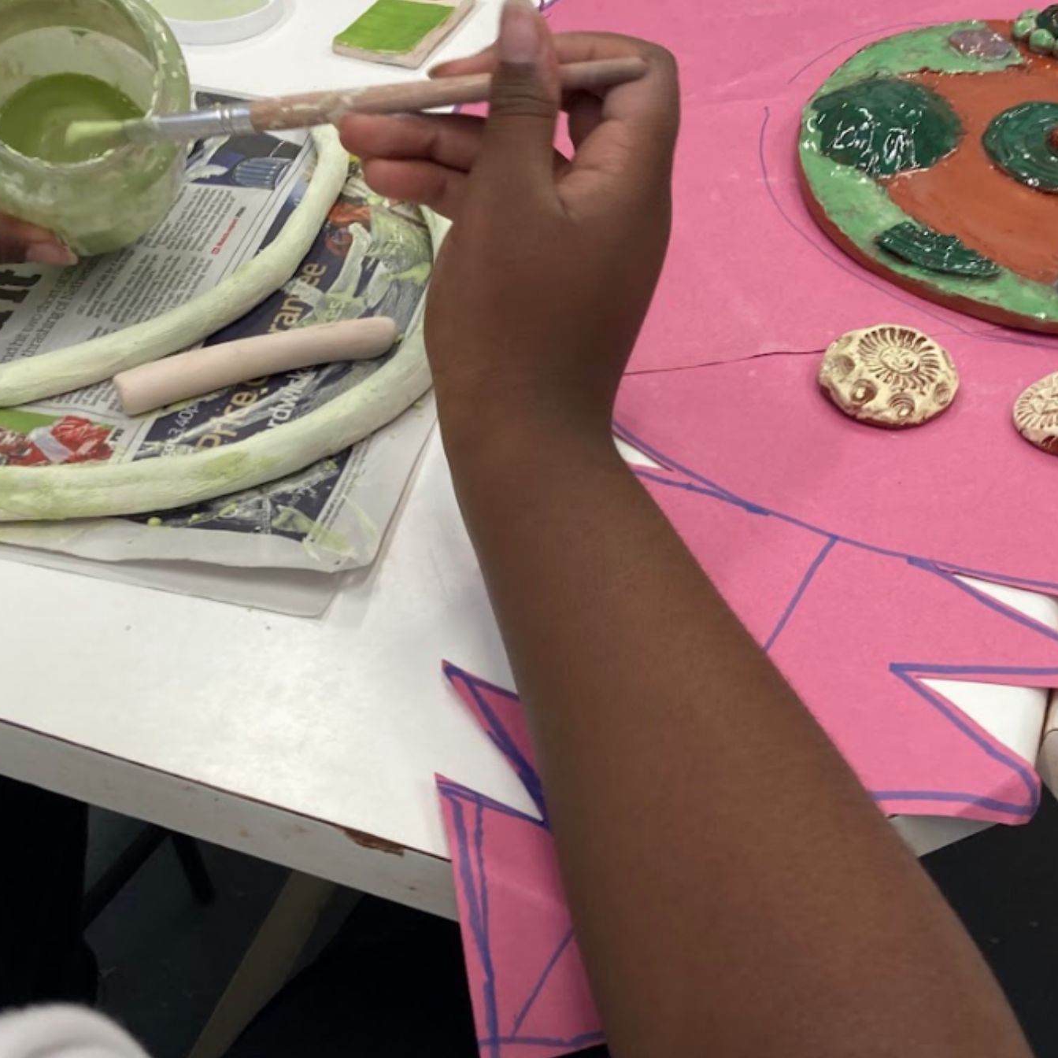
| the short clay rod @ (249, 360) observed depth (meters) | 0.509 |
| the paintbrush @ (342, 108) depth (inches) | 17.8 |
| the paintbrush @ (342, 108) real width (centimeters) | 0.8 |
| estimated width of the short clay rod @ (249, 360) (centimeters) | 1.4 |
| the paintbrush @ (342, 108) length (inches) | 7.6 |
